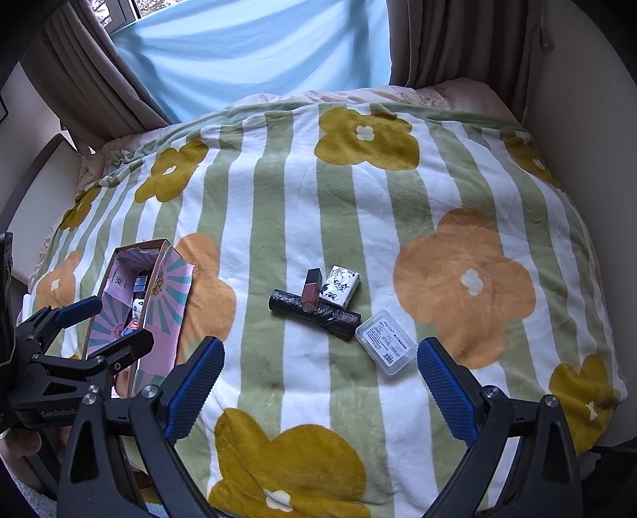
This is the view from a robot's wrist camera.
Q1. Find the depth of the loose black bag roll located at <314, 314>. Report lengths in cm. Answer in JSON.
A1. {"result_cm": 36.9}

Q2. Estimate the distance between the camera and the spot at <436, 440>. Report lengths in cm. Answer in JSON.
A2. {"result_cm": 24.1}

Q3. Could you estimate how far the spot at <321, 75> is from the camera in cm? Answer in JSON.
A3. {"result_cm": 76.8}

Q4. From the spot at <329, 134>, how far is the loose black bag roll located at <314, 314> in cm? Answer in JSON.
A4. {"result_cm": 43.4}

Q5. Could you figure out which of the spot at <246, 184> and the spot at <449, 434> is farther away? Answer in JSON.
A5. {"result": "spot at <246, 184>"}

